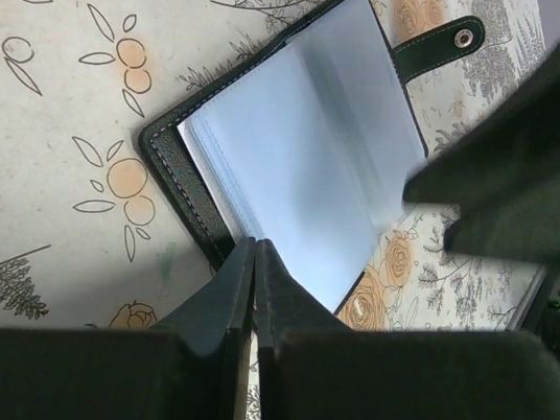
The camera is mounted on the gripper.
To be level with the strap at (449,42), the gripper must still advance 12.7 cm.
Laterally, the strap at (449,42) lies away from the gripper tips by 10.0 cm right.
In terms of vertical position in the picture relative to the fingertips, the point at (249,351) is further down.
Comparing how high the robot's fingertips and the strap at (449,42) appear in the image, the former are lower.
